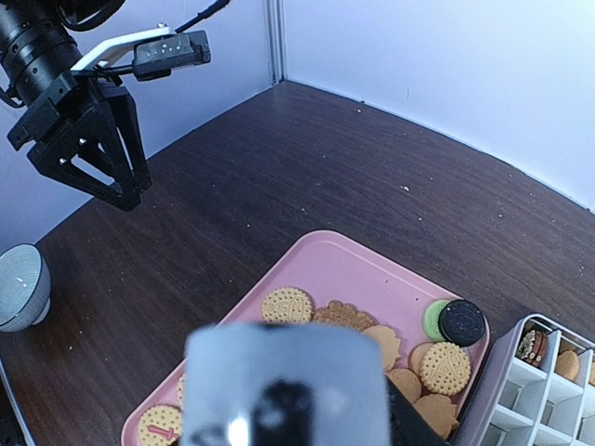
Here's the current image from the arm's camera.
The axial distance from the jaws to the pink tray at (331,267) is 214 mm.
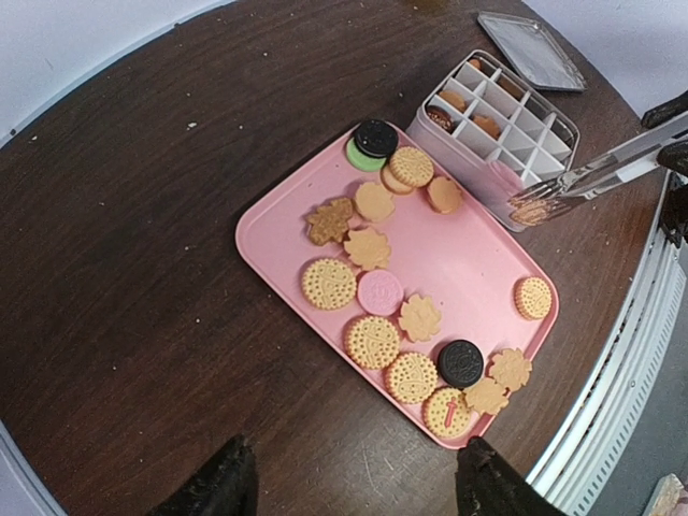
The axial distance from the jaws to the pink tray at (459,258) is 274 mm.
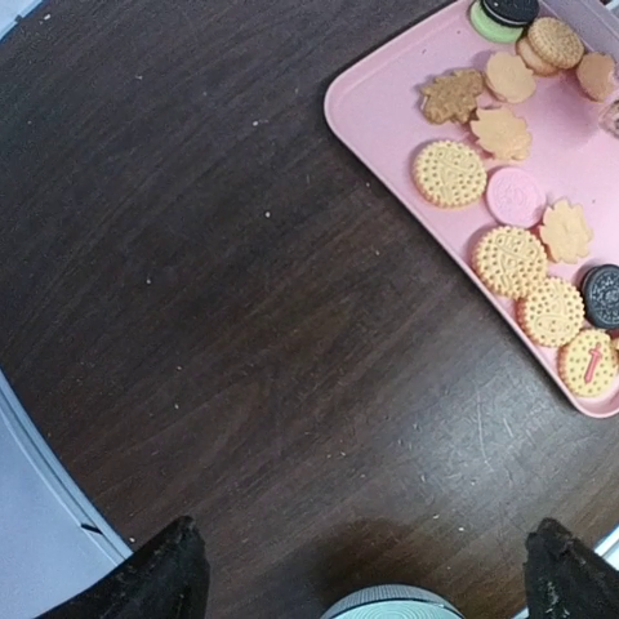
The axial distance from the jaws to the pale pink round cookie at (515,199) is 219 mm.
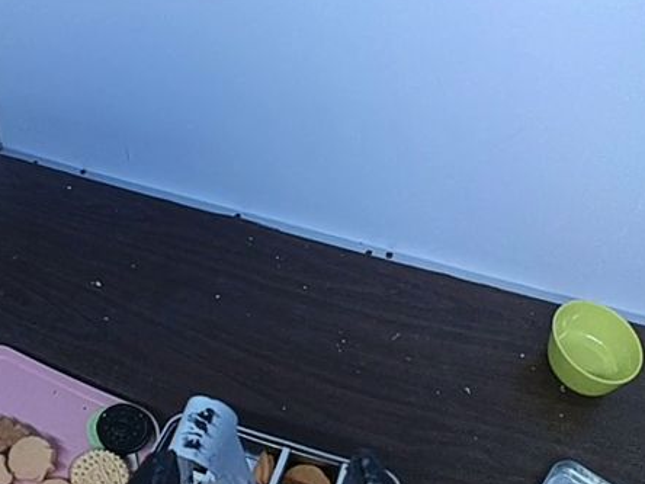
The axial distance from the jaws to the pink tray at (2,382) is 251 mm.
